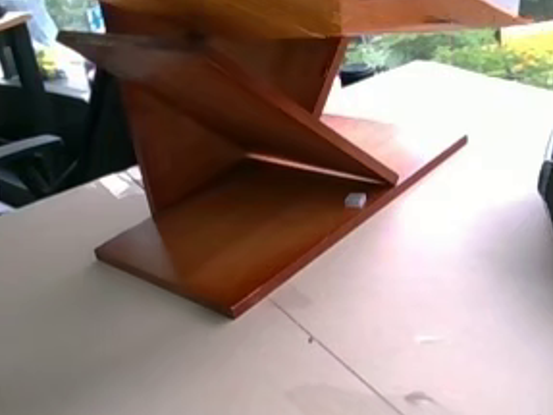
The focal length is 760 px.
Q1. Who's closer to the camera, the surface at column 336, row 334 or the surface at column 278, row 215?
A1. the surface at column 336, row 334

Q2. What's the z-distance of the surface at column 160, row 396 from the camera, in cm?
A2. 43.3 centimeters

Q3. Need depth of the surface at column 407, row 273 from the camera. [cm]
A3. 49.3 centimeters

Q4. Checking: how far is the surface at column 465, row 203 from my camera right now, in cm?
A4. 55.9 centimeters

Q5. does the surface at column 257, row 213 exceed 80 centimeters in distance from the camera
A5. no

Q6. Along the viewing direction, how far away is the surface at column 324, row 134, in cm?
A6. 52.2 centimeters

Q7. Length of the straight line joining the surface at column 257, row 213 and the surface at column 336, row 334, in cm?
A7. 15.8 centimeters

